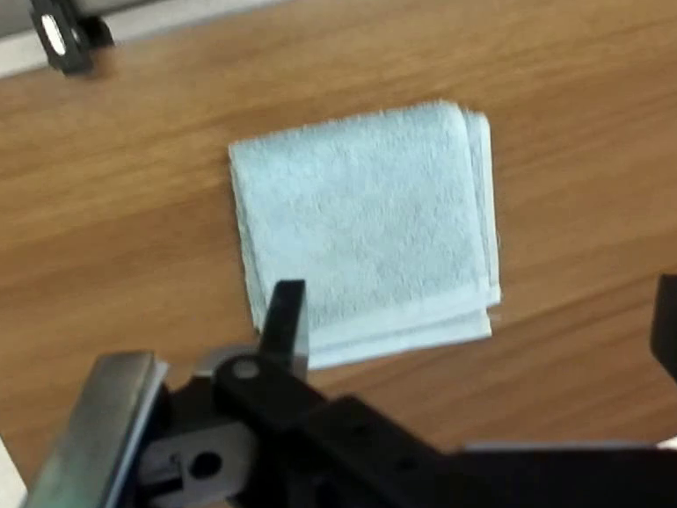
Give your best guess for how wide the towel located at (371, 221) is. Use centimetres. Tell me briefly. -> 18.7 cm, roughly.
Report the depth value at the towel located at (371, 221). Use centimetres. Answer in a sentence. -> Its depth is about 46.1 cm.
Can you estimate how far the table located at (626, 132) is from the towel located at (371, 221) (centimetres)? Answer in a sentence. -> It's about 20.6 cm.
